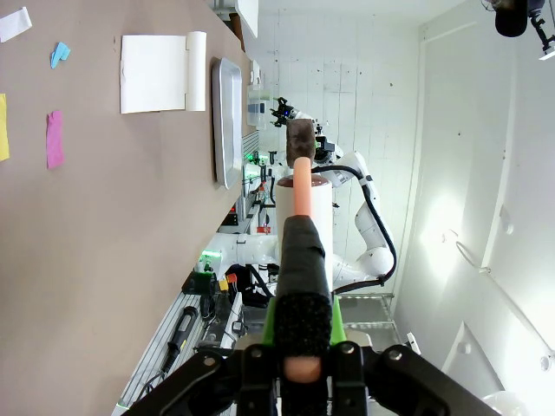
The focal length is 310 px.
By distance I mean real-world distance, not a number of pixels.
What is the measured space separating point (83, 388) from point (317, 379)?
304mm

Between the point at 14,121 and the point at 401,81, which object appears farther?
the point at 401,81

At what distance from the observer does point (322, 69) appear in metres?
3.566

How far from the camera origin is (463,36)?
228.7 centimetres

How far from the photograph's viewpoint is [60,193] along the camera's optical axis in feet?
0.807

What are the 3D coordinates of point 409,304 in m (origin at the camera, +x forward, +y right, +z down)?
(3.901, 1.796, 1.246)

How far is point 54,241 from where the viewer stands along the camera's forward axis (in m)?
0.238

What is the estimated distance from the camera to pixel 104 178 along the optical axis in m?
0.323

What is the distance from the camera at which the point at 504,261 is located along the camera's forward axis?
6.419 feet

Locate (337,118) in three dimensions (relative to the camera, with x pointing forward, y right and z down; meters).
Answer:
(3.772, 0.753, -1.184)

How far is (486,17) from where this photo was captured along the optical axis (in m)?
1.836

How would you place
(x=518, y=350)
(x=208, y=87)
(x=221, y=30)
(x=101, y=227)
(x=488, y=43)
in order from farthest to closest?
1. (x=488, y=43)
2. (x=518, y=350)
3. (x=221, y=30)
4. (x=208, y=87)
5. (x=101, y=227)

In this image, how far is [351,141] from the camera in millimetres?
3853

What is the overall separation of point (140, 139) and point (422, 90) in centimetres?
392.4

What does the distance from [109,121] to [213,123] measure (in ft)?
1.526

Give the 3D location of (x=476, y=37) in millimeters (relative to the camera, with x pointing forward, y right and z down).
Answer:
(2068, 1753, -1545)

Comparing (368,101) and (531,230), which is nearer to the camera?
(531,230)

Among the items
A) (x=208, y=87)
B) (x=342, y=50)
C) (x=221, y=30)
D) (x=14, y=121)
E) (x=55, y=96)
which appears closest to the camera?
(x=14, y=121)

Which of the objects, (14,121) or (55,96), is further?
(55,96)

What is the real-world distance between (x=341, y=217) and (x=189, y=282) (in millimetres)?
3243

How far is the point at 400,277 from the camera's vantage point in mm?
4424

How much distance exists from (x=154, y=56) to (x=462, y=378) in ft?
10.677

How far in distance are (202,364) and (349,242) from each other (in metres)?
4.179
